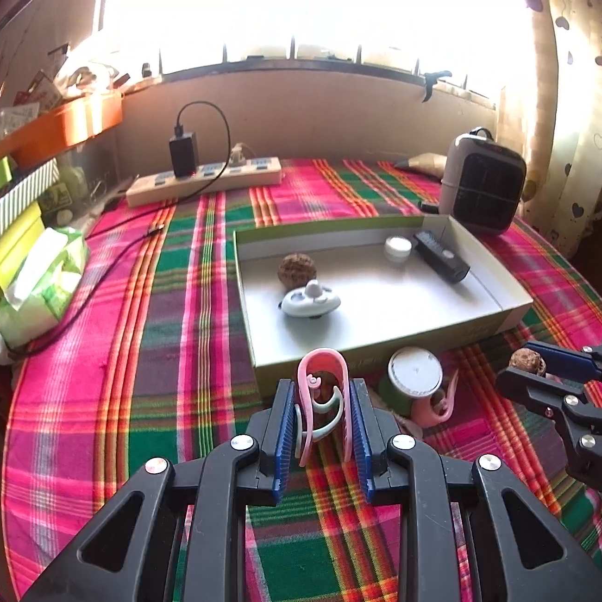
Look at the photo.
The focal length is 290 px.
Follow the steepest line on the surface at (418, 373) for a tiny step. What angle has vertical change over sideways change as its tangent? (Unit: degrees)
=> 1
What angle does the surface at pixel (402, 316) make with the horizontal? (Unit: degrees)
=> 1
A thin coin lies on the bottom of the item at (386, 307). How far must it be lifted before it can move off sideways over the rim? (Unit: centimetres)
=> 3.5
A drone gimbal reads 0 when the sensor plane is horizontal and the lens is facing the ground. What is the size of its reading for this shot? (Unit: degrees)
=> 45
